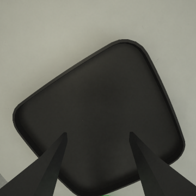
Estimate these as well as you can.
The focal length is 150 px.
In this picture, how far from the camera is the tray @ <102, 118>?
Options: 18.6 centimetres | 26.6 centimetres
26.6 centimetres
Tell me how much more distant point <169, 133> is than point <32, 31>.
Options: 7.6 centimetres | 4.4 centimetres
4.4 centimetres
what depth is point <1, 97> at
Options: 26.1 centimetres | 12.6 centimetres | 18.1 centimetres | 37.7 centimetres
26.1 centimetres
